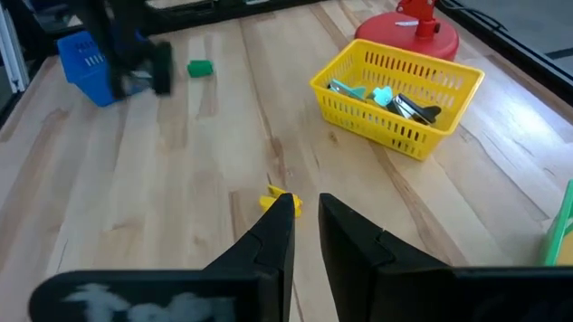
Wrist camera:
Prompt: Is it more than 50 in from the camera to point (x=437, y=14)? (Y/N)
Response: N.

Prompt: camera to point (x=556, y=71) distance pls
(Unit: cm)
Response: Looks like 36 cm.

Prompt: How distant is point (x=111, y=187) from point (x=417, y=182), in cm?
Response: That's roughly 33 cm.

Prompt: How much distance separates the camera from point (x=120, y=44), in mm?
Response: Close to 252 mm.

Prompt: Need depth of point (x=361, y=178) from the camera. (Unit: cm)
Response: Roughly 30 cm from the viewpoint.

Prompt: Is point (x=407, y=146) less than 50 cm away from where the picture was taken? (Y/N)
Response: Y.

